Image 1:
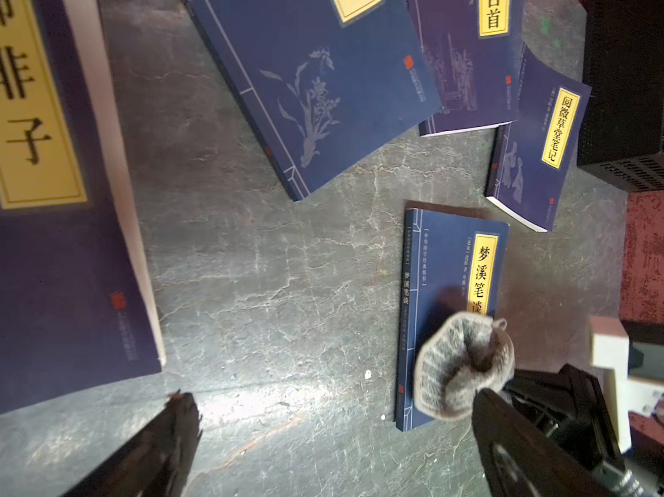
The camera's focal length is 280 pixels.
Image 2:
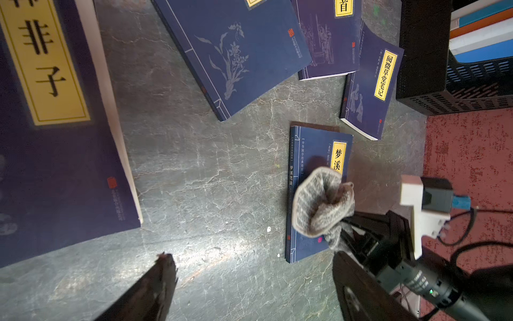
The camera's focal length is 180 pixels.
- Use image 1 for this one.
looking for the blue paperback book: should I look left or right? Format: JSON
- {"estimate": "right"}
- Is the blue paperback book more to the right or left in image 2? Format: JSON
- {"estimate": "right"}
